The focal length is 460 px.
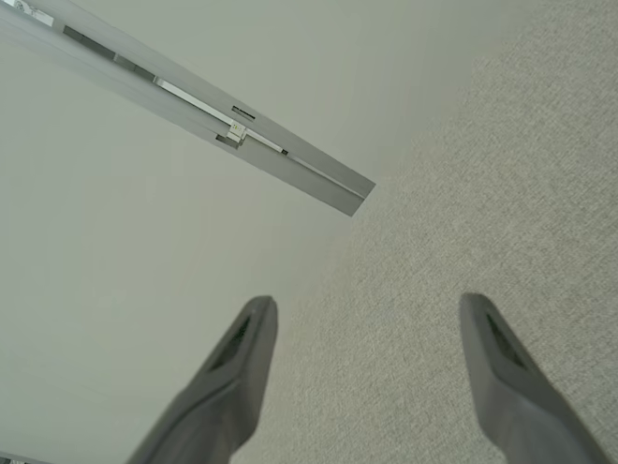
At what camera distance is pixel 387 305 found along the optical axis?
11.89 inches

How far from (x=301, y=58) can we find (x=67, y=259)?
541 millimetres

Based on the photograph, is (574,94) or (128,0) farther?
(128,0)

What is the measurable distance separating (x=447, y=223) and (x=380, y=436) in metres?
0.133

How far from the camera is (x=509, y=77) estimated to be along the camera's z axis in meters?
0.304

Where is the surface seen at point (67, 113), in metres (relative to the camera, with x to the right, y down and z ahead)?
(-0.355, -0.173, 0.730)

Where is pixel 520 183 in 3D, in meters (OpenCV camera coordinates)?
(0.112, -0.026, 0.239)

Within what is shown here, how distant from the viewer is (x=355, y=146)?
0.752 metres

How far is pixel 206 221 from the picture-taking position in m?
0.821

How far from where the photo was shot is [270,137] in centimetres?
74.6

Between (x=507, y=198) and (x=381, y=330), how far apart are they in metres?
0.114

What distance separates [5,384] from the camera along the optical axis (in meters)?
1.014

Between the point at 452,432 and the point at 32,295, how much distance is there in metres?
0.908

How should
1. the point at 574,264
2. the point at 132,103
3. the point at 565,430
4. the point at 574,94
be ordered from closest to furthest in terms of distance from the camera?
1. the point at 565,430
2. the point at 574,264
3. the point at 574,94
4. the point at 132,103

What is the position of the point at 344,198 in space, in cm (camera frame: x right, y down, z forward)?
(6.2, -5.7, 80.1)

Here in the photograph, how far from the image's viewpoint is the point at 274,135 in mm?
744

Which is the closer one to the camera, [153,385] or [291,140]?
[291,140]

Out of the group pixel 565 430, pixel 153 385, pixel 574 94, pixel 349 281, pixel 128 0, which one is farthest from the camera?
pixel 153 385

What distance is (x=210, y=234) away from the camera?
83.3 centimetres

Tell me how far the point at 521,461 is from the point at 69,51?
773 millimetres

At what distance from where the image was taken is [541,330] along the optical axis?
0.603 ft

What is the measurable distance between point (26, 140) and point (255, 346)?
0.794 m

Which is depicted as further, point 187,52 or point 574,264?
point 187,52
